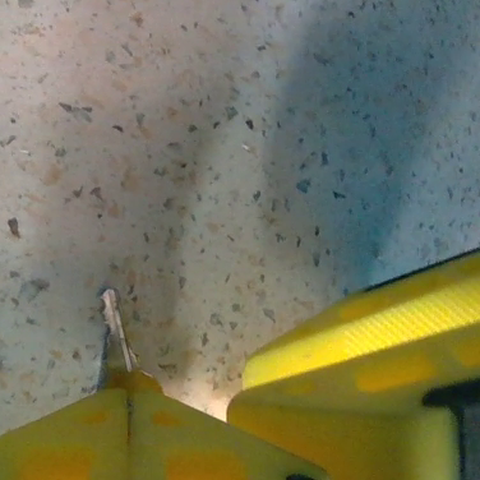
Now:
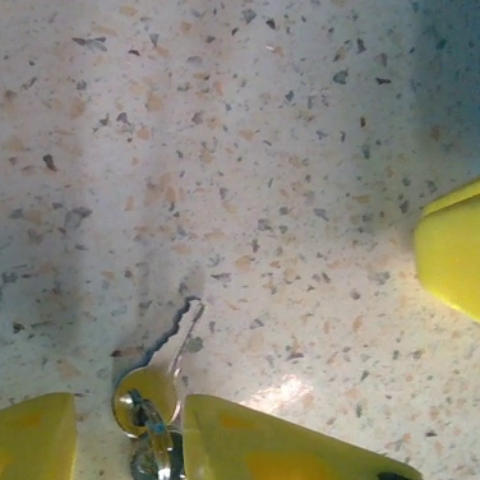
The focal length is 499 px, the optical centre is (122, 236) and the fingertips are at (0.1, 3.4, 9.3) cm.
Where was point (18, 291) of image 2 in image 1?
out of view
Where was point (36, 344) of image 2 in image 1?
out of view
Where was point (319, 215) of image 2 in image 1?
[268, 315]
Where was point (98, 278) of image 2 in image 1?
[45, 356]
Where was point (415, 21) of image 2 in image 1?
[371, 145]
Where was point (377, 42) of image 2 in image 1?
[338, 158]
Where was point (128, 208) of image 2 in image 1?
[87, 286]
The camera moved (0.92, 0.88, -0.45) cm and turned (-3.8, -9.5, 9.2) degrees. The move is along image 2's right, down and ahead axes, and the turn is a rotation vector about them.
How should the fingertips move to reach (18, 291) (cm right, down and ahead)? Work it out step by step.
Same point in image 1: out of view, so can't triangulate
Depth by eye ≈ 9.7 cm
Right of the camera = (x - centre x) · depth / focal length = (18 - 122) · 9.7 / 499 = -2.0 cm
Down from the camera = (y - centre y) · depth / focal length = (291 - 236) · 9.7 / 499 = 1.1 cm
From the fingertips = (right, down, depth) - fingertips = (-2.0, 1.1, 9.7) - (0.1, 3.4, 9.3) = (-2.1, -2.3, 0.4) cm
If I closed now, would that point be between the fingertips? no
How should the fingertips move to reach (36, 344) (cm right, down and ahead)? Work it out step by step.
Same point in image 1: out of view, so can't triangulate
Depth by eye ≈ 9.7 cm
Right of the camera = (x - centre x) · depth / focal length = (36 - 122) · 9.7 / 499 = -1.7 cm
Down from the camera = (y - centre y) · depth / focal length = (344 - 236) · 9.7 / 499 = 2.1 cm
From the fingertips = (right, down, depth) - fingertips = (-1.7, 2.1, 9.7) - (0.1, 3.4, 9.3) = (-1.8, -1.3, 0.4) cm
If I closed now, would that point be between the fingertips? maybe
